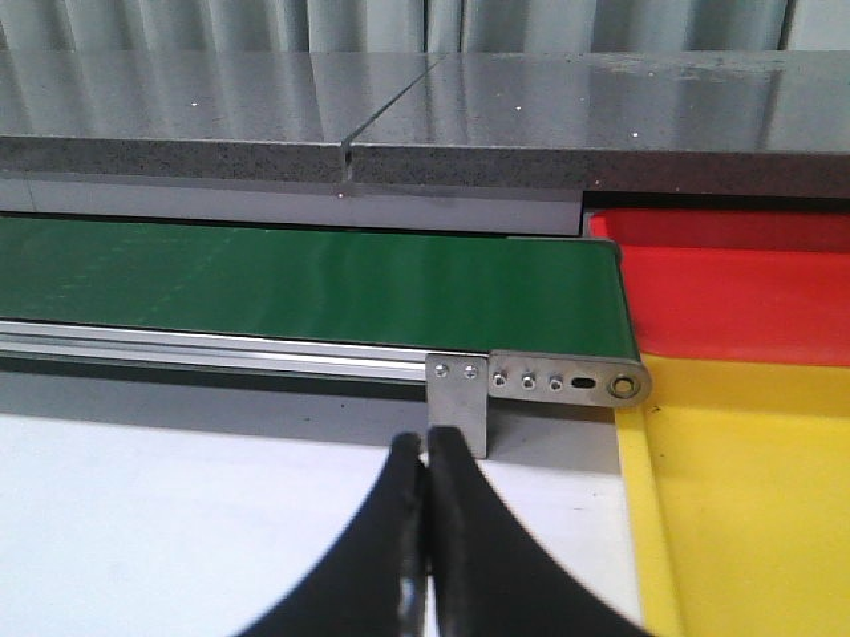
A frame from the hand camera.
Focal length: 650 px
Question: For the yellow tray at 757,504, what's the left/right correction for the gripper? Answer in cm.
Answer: 16.4 cm right

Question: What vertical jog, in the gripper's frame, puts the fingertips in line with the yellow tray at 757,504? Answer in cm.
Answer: 14.0 cm down

